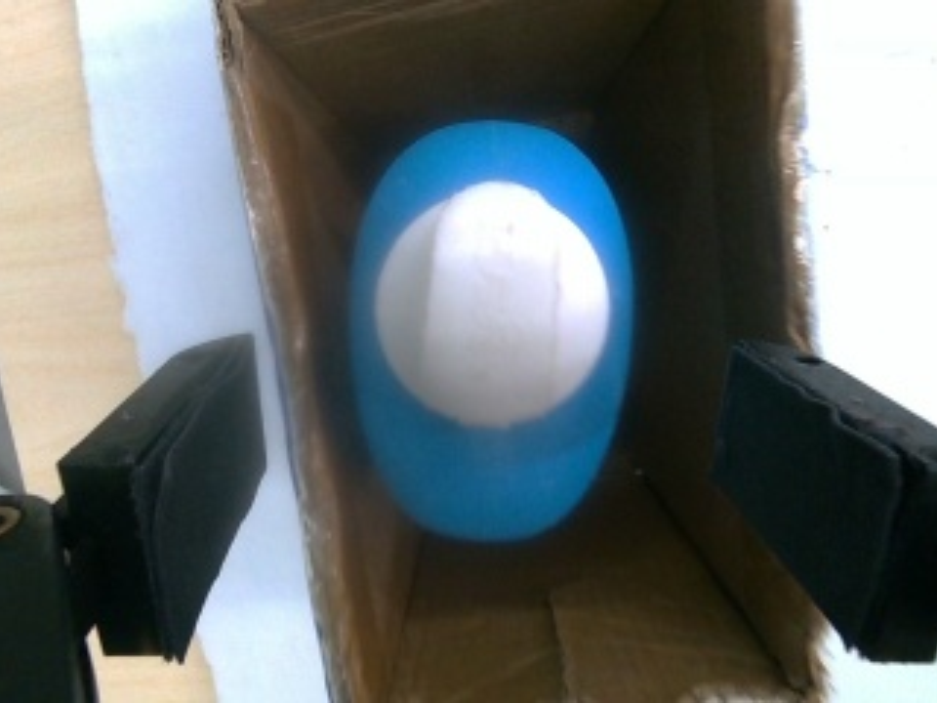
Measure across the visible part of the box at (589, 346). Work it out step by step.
Actual size ~ 9.7 cm
Opposite edges: (278, 359), (808, 338)
Apparent size = sqrt((808 - 278)**2 + (359 - 338)**2) = 530 px
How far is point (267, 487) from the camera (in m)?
0.301
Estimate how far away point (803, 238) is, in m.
0.111
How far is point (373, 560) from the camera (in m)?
0.153
